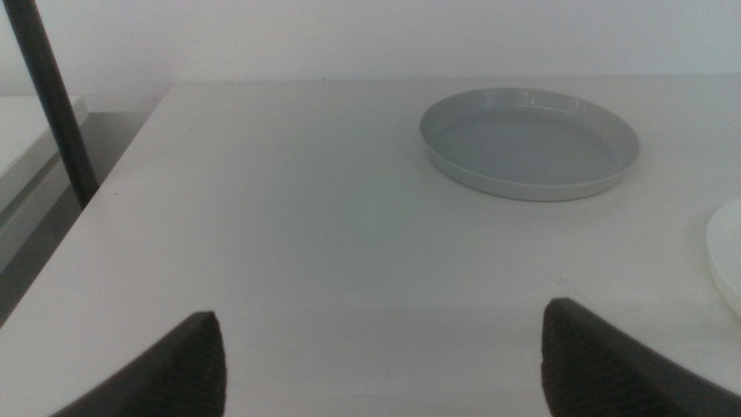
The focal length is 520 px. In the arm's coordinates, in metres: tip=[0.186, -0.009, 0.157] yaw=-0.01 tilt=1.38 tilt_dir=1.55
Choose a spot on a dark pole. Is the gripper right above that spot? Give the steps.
Dark pole: at (52, 99)
Where the gripper would land: below the image
Gap right in the image ~ -0.239 m
Gap up in the image ~ 0.302 m
Image right, in the arm's axes = (cos(yaw), sin(yaw)) = (cos(-0.01), sin(-0.01)) = (1.000, -0.010)
Image up, in the arm's axes = (-sin(yaw), cos(yaw)) = (0.010, 1.000)
Move = gap right * image right + gap up * image up = -0.239 * (1.000, -0.010) + 0.302 * (0.010, 1.000) = (-0.236, 0.304) m
New position = tip + move = (0.186, -0.009) + (-0.236, 0.304) = (-0.050, 0.295) m
Distance to move = sqrt((-0.236)**2 + 0.304**2) = 0.385 m
Lined up (within 0.02 m)? 0.385 >= 0.02, so no
